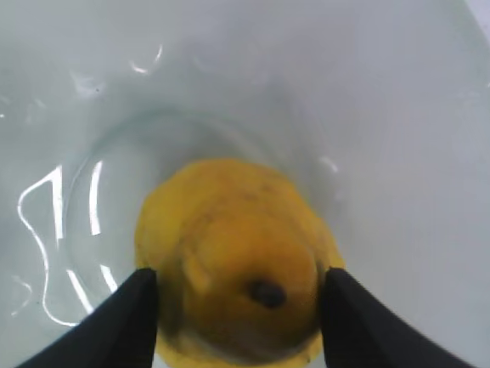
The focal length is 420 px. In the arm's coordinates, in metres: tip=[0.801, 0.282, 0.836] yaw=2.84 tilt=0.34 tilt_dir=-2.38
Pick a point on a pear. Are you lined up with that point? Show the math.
Pear: pixel (237, 275)
Spot straight below the gripper: (240, 300)
Gap right in the image ≈ -0.005 m
Gap up in the image ≈ 0.012 m
Image right, in the arm's axes = (cos(yaw), sin(yaw)) = (cos(2.84), sin(2.84)) = (-0.955, 0.297)
Image up, in the arm's axes = (-sin(yaw), cos(yaw)) = (-0.297, -0.955)
Move = gap right × image right + gap up × image up = -0.005 × (-0.955, 0.297) + 0.012 × (-0.297, -0.955) = (0.001, -0.013) m
Goal = tip + move = (0.801, 0.282) + (0.001, -0.013) = (0.802, 0.269) m
Length of the move = √(0.001² + (-0.013)²) = 0.013 m
Lined up (within 0.02 m)? 0.013 < 0.02, so yes
